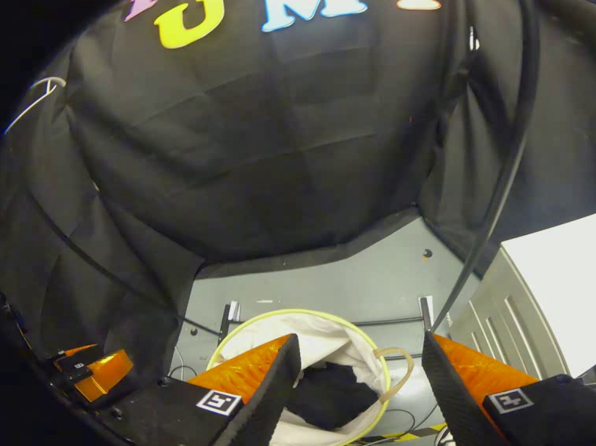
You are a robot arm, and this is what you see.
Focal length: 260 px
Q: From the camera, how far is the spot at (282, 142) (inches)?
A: 32.1
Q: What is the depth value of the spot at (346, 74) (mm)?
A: 665
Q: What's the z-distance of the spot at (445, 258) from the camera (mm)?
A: 898
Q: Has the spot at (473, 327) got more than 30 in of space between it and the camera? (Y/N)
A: N
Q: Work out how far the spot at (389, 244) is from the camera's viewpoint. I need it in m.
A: 1.045
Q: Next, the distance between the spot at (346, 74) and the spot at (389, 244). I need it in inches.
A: 31.8
